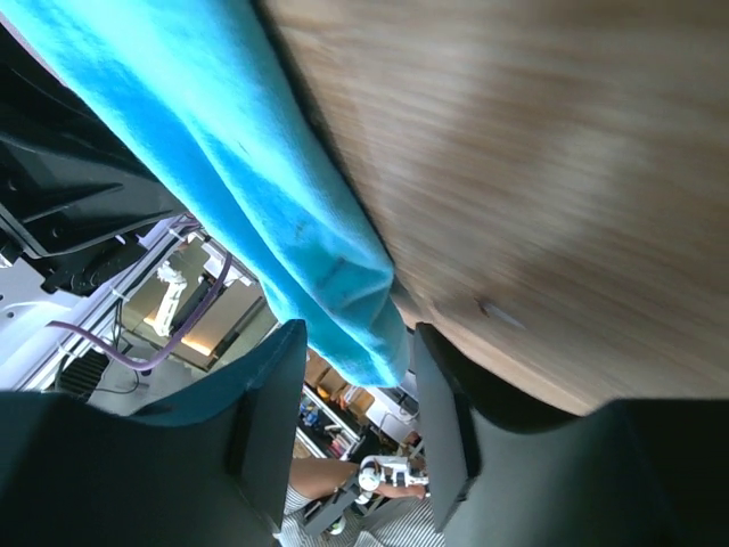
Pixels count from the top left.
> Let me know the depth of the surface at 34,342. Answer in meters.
0.720 meters from the camera.
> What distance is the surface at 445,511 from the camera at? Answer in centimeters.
8.5 centimeters from the camera.
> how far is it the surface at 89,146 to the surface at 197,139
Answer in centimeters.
~13.4 centimeters
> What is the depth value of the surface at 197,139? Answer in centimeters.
The camera is 11.7 centimeters from the surface at 197,139.
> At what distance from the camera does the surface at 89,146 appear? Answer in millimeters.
Looks like 213 millimeters.
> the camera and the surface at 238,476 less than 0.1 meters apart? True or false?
True
